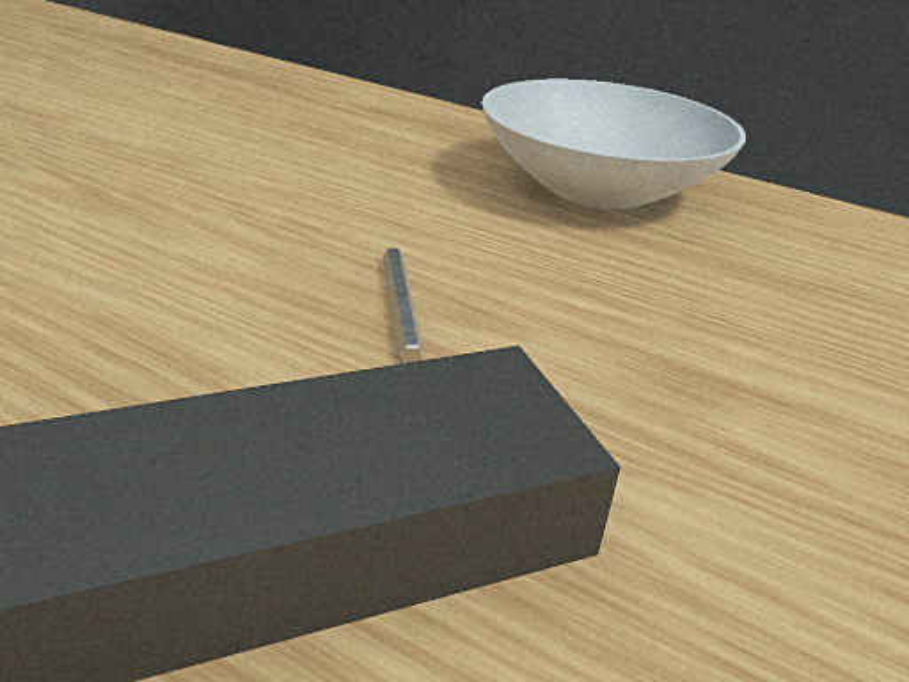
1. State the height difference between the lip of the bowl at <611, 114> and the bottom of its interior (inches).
1.7
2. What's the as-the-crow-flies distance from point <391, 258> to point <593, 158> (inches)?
4.6
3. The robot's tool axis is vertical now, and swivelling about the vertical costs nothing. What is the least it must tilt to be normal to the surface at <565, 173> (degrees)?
49
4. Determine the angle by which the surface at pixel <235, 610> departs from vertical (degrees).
0
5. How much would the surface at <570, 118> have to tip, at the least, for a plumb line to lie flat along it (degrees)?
44
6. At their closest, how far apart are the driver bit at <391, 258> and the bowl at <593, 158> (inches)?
3.8
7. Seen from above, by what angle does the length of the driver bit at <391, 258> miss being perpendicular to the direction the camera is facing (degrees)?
81
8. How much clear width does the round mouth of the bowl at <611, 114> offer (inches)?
5.6
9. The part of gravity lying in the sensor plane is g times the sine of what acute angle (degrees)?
58
